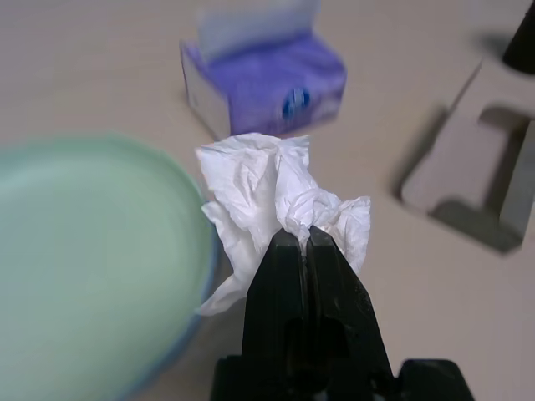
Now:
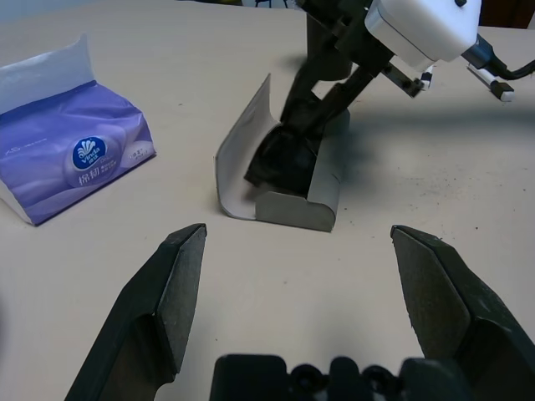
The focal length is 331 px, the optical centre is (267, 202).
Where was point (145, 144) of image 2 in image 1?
[334, 102]
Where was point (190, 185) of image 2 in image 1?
[368, 156]
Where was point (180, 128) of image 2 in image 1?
[359, 89]
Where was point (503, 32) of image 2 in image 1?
out of view
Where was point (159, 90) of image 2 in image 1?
[338, 38]
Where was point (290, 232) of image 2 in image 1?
[463, 240]
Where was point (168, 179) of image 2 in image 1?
[347, 143]
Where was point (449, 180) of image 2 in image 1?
out of view
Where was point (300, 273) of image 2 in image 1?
[469, 284]
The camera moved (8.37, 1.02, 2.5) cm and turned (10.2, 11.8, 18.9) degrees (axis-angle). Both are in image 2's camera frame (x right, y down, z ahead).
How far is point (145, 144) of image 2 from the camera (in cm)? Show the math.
In image 1: (334, 102)
Lens distortion: small
Corrected for the turn = (334, 102) rotated by (-10.2, -11.8, -18.9) degrees = (240, 159)
Shift in x = 240 - 145 = 95 px
Pixels from centre = 240 - 267 = -27 px
Depth = (focal length · move right - pixels from centre · move ahead) / shift = (331 · 8.37 - (-27) · 2.5) / 95 = (2770.47 - (-67.5)) / 95 = 2837.97 / 95 = 29.9 cm
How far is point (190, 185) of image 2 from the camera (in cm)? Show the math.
In image 1: (368, 156)
Lens distortion: small
Corrected for the turn = (368, 156) rotated by (-10.2, -11.8, -18.9) degrees = (287, 197)
Shift in x = 287 - 190 = 97 px
Pixels from centre = 287 - 267 = 20 px
Depth = (focal length · move right - pixels from centre · move ahead) / shift = (331 · 8.37 - 20 · 2.5) / 97 = (2770.47 - 50) / 97 = 2720.47 / 97 = 28.0 cm
